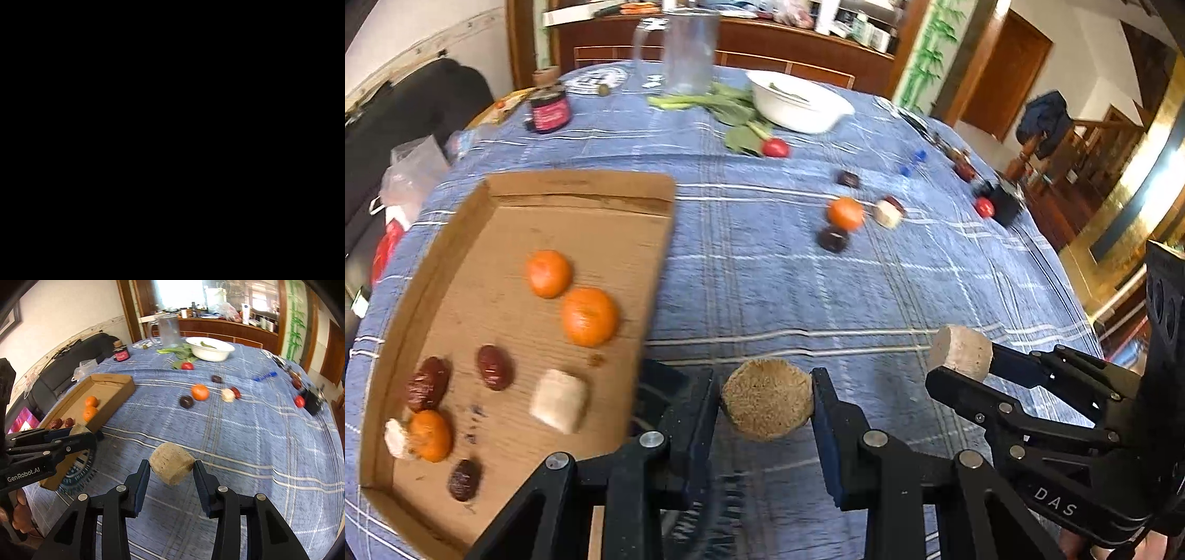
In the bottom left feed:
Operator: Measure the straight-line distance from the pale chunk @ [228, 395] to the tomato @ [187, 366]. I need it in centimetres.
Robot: 14.0 cm or so.
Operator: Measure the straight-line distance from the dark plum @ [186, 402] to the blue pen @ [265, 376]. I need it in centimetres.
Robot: 26.7 cm or so.
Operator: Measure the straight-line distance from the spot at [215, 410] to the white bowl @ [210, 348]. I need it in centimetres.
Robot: 19.6 cm or so.
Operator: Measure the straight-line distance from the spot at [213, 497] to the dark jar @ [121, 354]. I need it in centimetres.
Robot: 54.8 cm or so.
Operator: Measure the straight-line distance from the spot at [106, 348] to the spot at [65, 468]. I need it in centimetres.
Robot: 133.2 cm or so.
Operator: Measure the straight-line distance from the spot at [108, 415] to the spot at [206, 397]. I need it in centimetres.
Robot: 19.9 cm or so.
